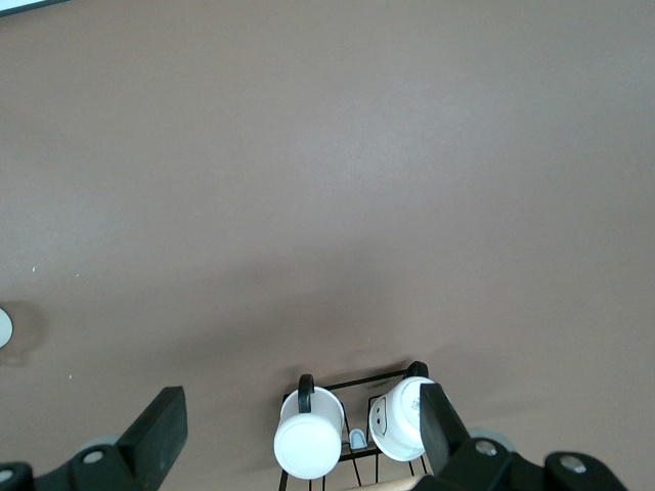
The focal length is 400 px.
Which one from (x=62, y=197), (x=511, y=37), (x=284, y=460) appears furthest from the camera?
(x=62, y=197)

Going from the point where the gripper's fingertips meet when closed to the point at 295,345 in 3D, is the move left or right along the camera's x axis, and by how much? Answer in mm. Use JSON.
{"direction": "left", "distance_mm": 43}

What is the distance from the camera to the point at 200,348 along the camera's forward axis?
2.001 feet

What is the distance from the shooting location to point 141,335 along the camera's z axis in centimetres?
60.8

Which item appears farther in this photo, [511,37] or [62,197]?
[62,197]

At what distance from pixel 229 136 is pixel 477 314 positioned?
451mm

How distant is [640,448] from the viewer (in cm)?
62.4

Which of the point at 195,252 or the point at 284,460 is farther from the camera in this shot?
the point at 195,252

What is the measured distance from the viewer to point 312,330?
60.4 centimetres

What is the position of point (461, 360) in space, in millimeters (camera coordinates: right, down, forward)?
(202, 175, 608)

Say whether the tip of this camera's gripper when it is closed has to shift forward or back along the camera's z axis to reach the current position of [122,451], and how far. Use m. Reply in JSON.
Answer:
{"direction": "back", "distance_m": 0.052}

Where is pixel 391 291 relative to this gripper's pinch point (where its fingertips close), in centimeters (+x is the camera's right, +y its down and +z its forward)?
(10.3, 0.6, 43.0)

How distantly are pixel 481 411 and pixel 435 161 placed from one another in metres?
0.396

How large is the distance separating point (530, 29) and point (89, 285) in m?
0.738

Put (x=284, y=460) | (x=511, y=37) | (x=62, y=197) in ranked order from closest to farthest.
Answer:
(x=284, y=460) → (x=511, y=37) → (x=62, y=197)

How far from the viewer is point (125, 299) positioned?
1.970 ft

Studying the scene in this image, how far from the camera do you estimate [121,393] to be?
62.2 centimetres

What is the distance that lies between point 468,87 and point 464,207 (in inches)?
6.59

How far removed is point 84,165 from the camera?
0.573m

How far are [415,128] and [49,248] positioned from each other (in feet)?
1.867

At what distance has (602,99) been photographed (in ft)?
1.809

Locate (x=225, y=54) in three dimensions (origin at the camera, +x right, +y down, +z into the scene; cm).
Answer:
(-14.6, -26.9, 54.9)

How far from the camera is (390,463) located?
615mm

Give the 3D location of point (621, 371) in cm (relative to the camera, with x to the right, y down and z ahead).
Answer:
(45.2, 19.3, 60.7)

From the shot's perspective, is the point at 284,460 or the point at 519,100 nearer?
the point at 284,460

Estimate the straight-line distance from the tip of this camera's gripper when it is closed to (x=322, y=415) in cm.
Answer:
36.1

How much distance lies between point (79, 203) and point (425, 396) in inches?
24.04
